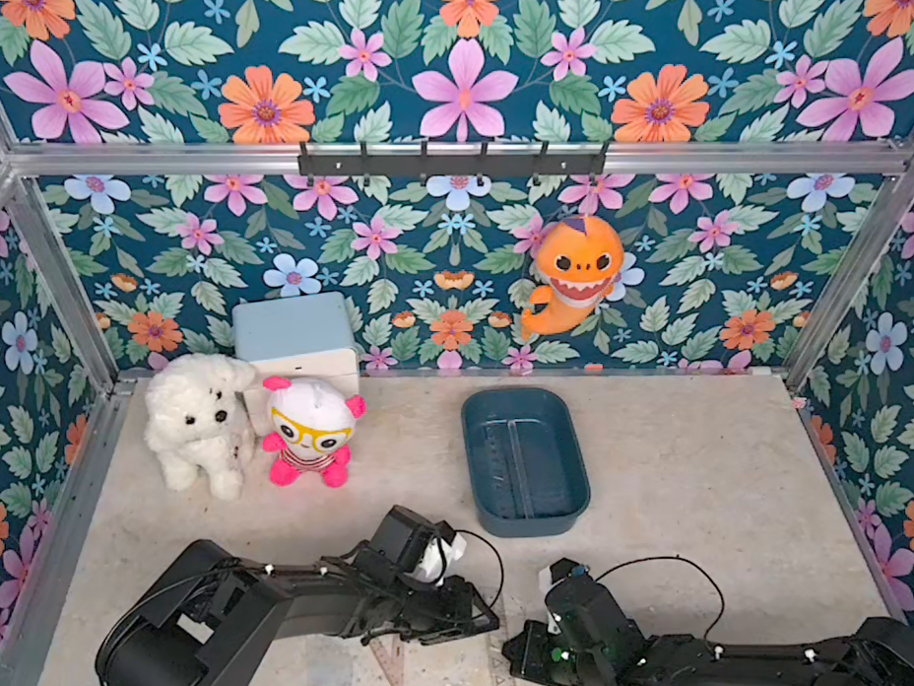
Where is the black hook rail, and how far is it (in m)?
(314, 160), 0.937 m
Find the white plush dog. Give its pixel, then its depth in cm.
(196, 423), 95.1 cm
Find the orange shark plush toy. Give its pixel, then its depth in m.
(578, 260), 0.990 m
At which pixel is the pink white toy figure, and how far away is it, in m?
(311, 423), 0.960 m
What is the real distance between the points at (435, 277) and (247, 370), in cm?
33.3
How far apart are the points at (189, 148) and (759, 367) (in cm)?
98.3
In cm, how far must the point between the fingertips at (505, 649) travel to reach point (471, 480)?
23.5
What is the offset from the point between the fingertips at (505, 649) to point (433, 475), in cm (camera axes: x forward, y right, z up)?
18.2, -8.6, 21.1
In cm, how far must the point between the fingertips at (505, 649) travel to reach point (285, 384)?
45.1
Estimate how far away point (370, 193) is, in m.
1.015
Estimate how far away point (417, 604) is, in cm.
82.7
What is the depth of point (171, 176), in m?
0.992
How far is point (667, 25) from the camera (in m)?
0.840
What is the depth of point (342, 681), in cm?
89.9
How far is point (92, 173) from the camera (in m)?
0.988
